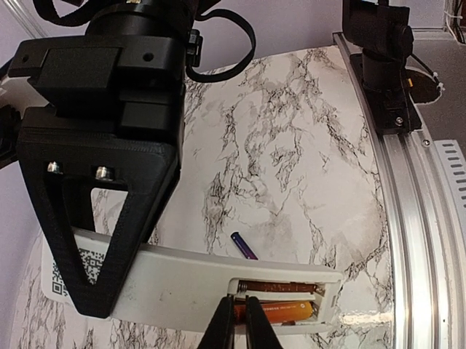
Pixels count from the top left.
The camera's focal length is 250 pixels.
Input: If a caption for this image read 'the orange battery seen at (279, 313) is on the right, the QR label seen at (92, 259) is on the left', would the caption contain an error?
Output: no
Input: If the camera image were flipped horizontally, on which side of the QR label seen at (92, 259) would the orange battery seen at (279, 313) appear, left or right?
Output: left
Input: Viewing this photo on a small screen that starts at the top and scrolls down, which of the QR label seen at (92, 259) or the orange battery seen at (279, 313) comes into view first?
Output: the QR label
